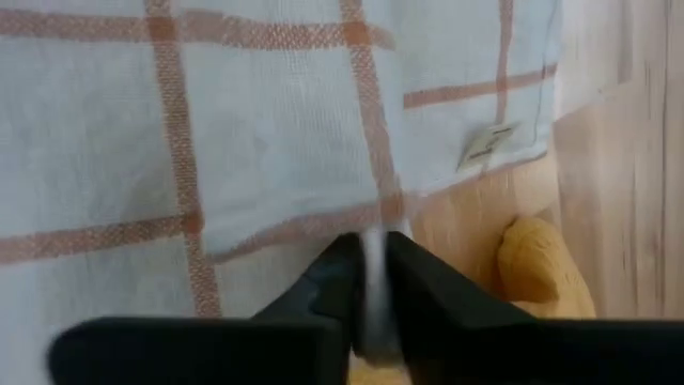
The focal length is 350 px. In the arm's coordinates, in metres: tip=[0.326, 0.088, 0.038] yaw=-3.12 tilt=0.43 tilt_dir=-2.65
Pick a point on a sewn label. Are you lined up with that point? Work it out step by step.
Sewn label: pixel (491, 144)
Spot straight below the gripper: (337, 224)
Error right in the image ≈ 0.100 m
Error up in the image ≈ 0.029 m
Image right, in the arm's axes = (cos(yaw), sin(yaw)) = (cos(-3.12), sin(-3.12)) = (-1.000, -0.022)
Image up, in the arm's axes = (-sin(yaw), cos(yaw)) = (0.022, -1.000)
Move = error right × image right + error up × image up = 0.100 × (-1.000, -0.022) + 0.029 × (0.022, -1.000) = (-0.099, -0.031) m
Target = tip + move = (0.326, 0.088) + (-0.099, -0.031) = (0.227, 0.057) m
Length of the move = √((-0.099)² + (-0.031)²) = 0.104 m
Lined up (within 0.02 m)? 0.104 ≥ 0.02, so no
